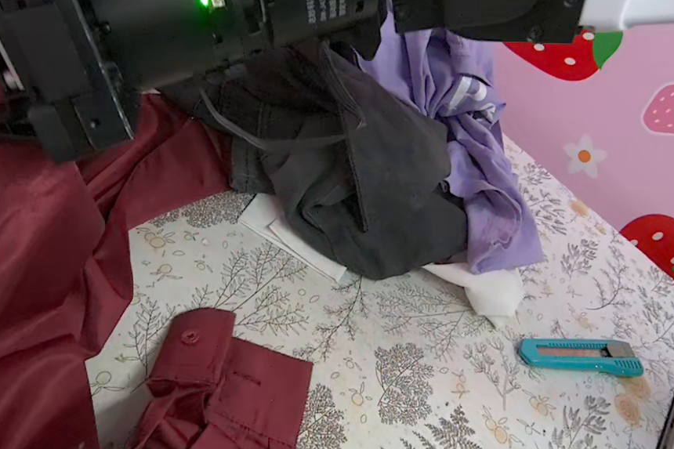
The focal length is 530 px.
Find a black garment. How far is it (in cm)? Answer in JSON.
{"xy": [336, 146], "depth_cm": 41.2}
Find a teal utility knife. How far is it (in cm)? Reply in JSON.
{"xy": [545, 353], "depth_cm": 47.0}
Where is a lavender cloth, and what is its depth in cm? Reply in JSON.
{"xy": [436, 68], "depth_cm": 47.1}
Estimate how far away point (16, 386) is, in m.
0.24
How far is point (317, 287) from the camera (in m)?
0.43
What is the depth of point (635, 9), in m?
0.19
